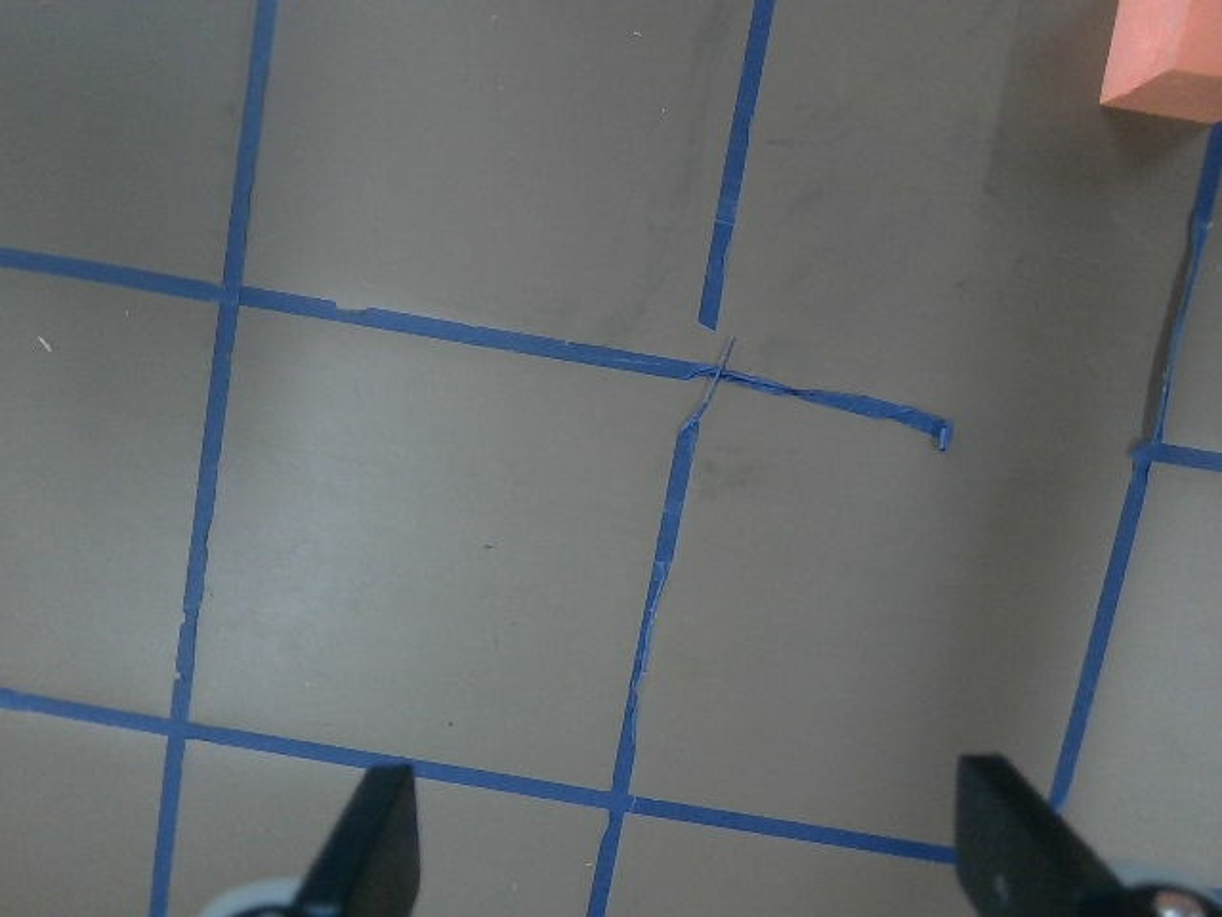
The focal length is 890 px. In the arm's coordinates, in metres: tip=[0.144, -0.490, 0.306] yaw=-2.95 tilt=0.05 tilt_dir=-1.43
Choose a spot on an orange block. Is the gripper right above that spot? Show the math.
Orange block: pixel (1165, 62)
Going straight down, the gripper lands at: (642, 537)
Gap right in the picture ≈ 0.232 m
Gap up in the picture ≈ 0.215 m
Picture right, in the arm's axes = (cos(yaw), sin(yaw)) = (cos(-2.95), sin(-2.95)) = (-0.982, -0.190)
Picture up, in the arm's axes = (-sin(yaw), cos(yaw)) = (0.190, -0.982)
Move = gap right × picture right + gap up × picture up = 0.232 × (-0.982, -0.190) + 0.215 × (0.190, -0.982) = (-0.187, -0.255) m
New position = tip + move = (0.144, -0.490) + (-0.187, -0.255) = (-0.043, -0.745) m
Distance to move = √((-0.187)² + (-0.255)²) = 0.316 m
Lined up (within 0.02 m)? 0.316 ≥ 0.02, so no
